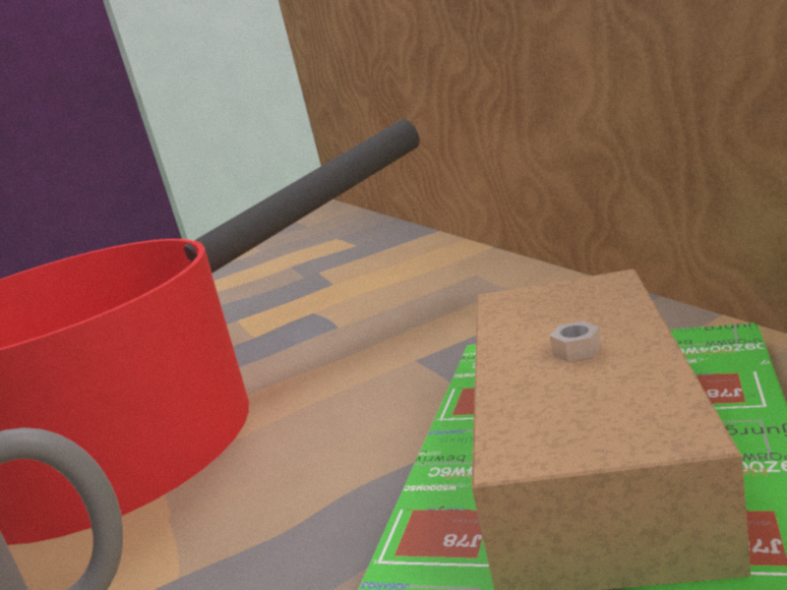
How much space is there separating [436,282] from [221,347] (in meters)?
0.210

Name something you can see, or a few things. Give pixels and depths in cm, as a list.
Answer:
- pot [141,353]: 34.0 cm

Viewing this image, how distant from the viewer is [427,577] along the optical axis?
0.247 metres

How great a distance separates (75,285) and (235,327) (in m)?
0.128

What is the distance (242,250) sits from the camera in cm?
43.9

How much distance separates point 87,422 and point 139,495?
0.046m

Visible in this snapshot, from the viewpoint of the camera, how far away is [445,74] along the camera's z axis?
0.585 metres

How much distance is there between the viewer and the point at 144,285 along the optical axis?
18.52 inches

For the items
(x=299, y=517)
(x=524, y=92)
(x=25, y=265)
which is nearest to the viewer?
(x=299, y=517)

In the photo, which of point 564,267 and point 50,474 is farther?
point 564,267

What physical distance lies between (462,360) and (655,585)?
0.186 m

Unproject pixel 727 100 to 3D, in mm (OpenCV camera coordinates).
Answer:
(160, -93, 353)

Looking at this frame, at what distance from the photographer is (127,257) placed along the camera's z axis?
46.5 cm

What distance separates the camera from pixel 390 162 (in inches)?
19.31

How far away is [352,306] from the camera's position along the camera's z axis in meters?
0.550

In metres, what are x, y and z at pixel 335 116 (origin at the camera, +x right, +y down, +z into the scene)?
(-0.065, -0.203, 0.837)

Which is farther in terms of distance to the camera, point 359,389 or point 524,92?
point 524,92

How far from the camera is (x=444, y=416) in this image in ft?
1.130
